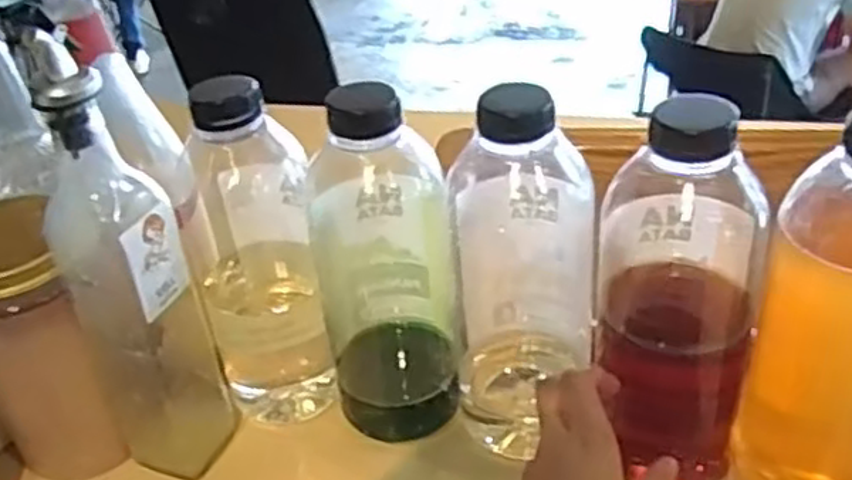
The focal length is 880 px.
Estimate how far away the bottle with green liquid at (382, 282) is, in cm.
54.5
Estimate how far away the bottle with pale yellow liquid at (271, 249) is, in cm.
56.4
